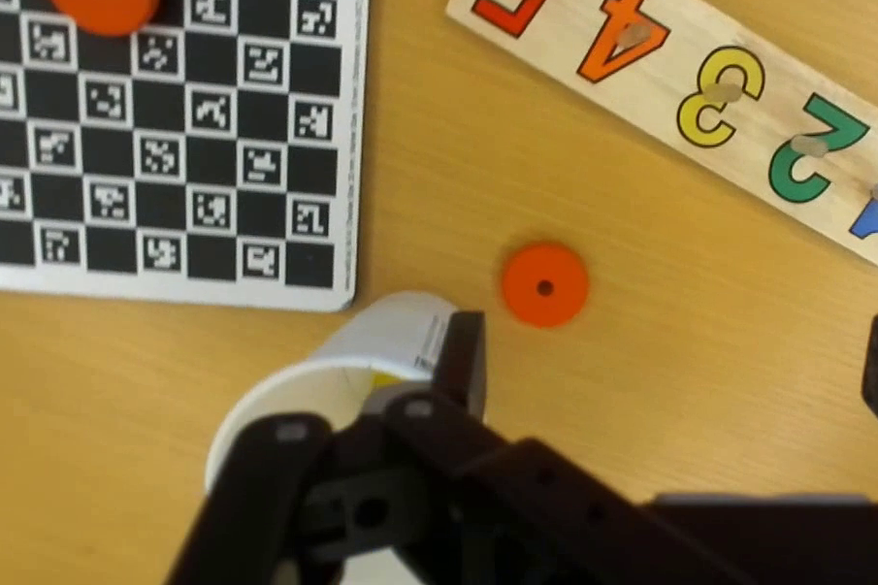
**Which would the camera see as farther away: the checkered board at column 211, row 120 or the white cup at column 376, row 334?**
The checkered board

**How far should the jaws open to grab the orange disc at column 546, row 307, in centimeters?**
3.9 cm

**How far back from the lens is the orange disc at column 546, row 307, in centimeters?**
30.5 cm

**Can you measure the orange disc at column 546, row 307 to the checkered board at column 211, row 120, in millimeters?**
155 mm

